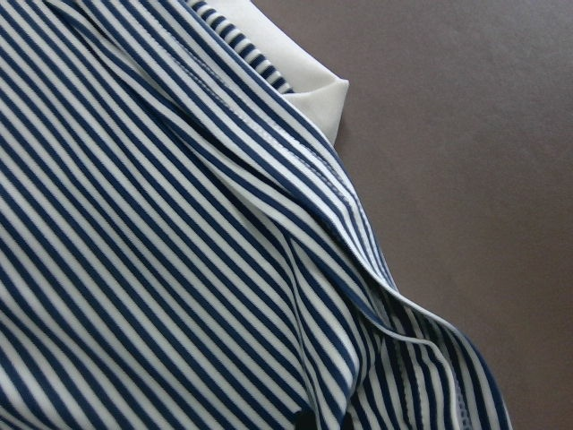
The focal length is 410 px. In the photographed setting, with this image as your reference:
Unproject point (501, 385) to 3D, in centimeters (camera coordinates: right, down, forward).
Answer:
(8.5, 6.8, 16.3)

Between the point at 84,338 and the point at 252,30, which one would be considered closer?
the point at 84,338

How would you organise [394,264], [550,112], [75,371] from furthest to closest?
[550,112] > [394,264] > [75,371]

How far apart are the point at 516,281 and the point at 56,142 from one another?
200 millimetres

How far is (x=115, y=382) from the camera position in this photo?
0.483 ft

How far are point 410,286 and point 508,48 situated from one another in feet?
0.43

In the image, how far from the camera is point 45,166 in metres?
0.17

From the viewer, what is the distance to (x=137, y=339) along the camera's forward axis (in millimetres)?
150

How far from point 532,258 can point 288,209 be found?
0.11 meters

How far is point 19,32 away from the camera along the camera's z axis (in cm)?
18.6

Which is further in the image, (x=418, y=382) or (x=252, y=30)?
(x=252, y=30)

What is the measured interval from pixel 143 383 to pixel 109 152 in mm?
91

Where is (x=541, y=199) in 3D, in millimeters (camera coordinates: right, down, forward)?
(114, -6, 185)

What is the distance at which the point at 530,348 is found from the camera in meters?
0.17

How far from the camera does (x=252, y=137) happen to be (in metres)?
0.17

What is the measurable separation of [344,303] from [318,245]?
2.3 cm

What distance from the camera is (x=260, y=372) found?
0.15m

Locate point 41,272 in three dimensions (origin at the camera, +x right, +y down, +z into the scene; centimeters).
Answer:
(-9.3, 2.2, 15.6)

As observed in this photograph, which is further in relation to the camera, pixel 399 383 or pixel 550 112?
pixel 550 112

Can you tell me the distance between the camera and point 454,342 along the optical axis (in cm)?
15.1

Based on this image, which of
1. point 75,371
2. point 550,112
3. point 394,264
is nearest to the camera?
point 75,371

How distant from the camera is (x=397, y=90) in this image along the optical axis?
0.647ft

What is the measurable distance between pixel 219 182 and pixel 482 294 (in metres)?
0.12
